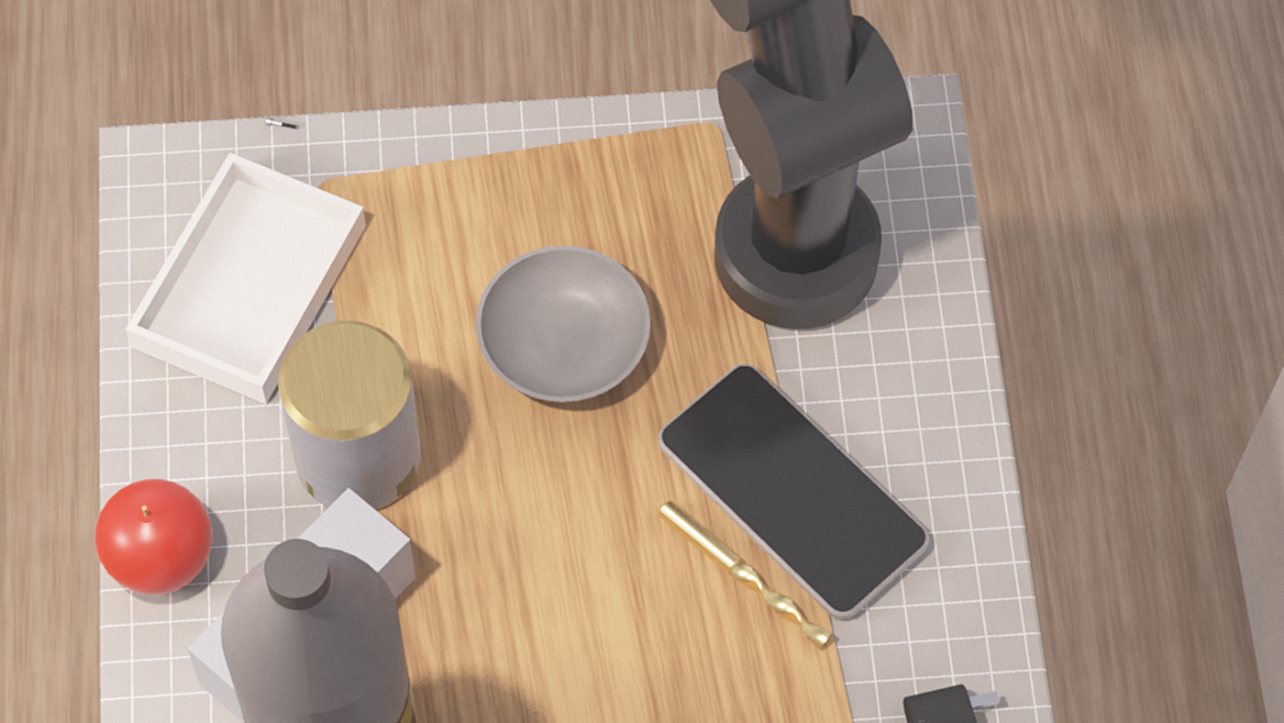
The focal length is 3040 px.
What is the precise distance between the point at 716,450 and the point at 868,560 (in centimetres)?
11.2

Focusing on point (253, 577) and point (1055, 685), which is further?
point (1055, 685)

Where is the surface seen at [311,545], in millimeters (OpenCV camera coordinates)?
(-156, 87, 1432)

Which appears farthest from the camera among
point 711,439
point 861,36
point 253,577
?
point 711,439

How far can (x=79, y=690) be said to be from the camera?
2503mm

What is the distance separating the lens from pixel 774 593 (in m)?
1.750

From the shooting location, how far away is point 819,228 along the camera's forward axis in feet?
5.782

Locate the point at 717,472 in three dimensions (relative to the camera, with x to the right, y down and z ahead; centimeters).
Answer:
(4.4, 6.5, 178.2)

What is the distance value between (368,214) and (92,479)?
0.804 m

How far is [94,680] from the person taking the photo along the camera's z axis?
250.7 centimetres

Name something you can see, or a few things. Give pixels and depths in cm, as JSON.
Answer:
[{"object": "can", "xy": [350, 413], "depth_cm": 168.4}, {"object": "bowl", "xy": [562, 323], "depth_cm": 182.9}]

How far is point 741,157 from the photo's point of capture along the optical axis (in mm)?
1717

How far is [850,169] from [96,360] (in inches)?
43.13

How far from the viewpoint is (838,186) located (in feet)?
5.663

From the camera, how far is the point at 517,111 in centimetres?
190.2

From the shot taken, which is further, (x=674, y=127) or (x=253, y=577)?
(x=674, y=127)

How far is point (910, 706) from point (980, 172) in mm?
1091

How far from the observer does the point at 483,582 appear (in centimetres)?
175.9
